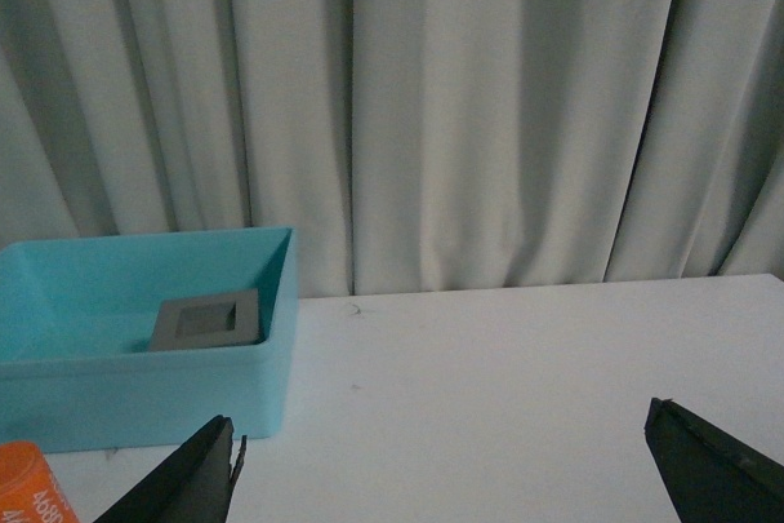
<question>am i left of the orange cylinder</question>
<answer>no</answer>
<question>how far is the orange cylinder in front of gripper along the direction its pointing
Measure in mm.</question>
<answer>The orange cylinder: 132 mm.</answer>
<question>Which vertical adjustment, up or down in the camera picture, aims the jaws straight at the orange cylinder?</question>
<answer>Down, as the camera sees it.</answer>
